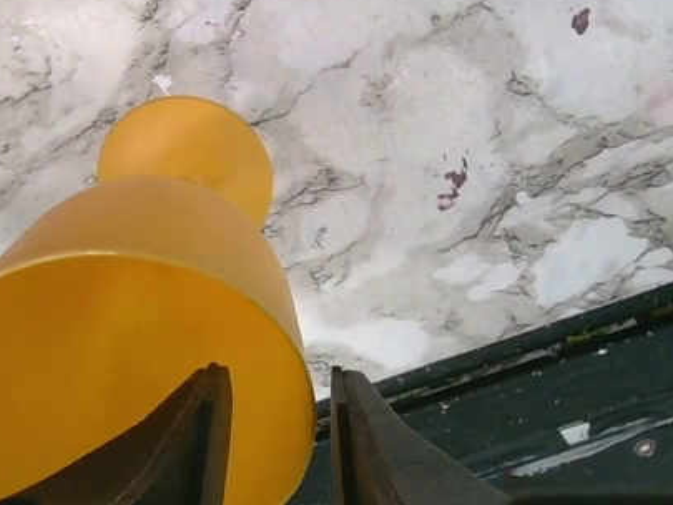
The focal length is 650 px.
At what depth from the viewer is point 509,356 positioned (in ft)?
1.127

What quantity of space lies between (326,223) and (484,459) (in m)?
0.176

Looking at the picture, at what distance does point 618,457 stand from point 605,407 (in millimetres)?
39

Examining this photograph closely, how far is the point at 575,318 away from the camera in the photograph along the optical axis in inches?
13.36

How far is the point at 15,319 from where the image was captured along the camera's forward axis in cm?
15.5

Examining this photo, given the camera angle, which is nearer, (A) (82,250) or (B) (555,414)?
(A) (82,250)

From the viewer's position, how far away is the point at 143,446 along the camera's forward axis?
93 mm

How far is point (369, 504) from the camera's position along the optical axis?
86 millimetres

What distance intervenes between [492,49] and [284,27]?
0.086 metres

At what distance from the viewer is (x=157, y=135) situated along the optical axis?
0.896 ft

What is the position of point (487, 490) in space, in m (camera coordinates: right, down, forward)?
(0.018, 0.029, 0.078)

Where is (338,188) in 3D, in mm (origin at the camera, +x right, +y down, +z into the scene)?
(0, -28, 294)

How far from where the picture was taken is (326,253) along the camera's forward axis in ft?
1.005

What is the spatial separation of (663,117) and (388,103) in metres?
0.125

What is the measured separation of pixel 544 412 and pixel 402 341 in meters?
0.098

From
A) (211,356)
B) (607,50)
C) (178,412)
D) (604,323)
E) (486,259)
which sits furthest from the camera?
(604,323)

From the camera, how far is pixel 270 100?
0.275 m

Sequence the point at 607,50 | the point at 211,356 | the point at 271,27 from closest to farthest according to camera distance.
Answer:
the point at 211,356, the point at 271,27, the point at 607,50

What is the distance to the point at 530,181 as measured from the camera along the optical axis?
0.997 ft

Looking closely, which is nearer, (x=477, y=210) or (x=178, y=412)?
(x=178, y=412)

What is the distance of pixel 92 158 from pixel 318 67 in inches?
4.03

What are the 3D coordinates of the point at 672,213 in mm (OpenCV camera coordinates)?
(161, -18, 319)

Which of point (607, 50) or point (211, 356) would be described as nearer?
point (211, 356)
